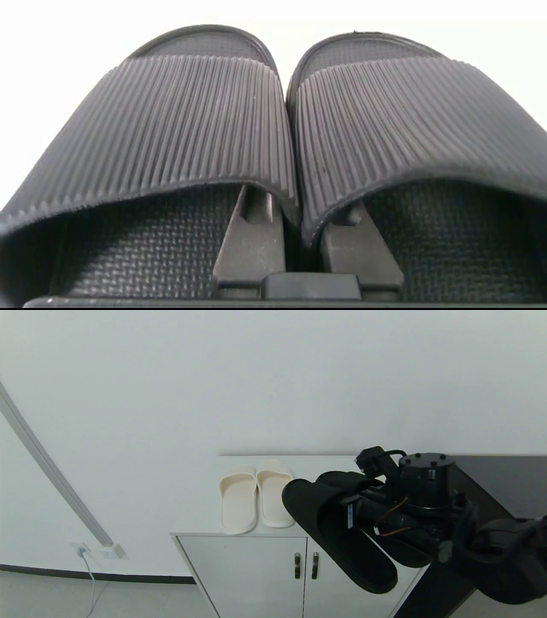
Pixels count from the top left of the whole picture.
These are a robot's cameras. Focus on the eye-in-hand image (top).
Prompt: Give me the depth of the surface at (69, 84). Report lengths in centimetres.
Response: 24.8cm

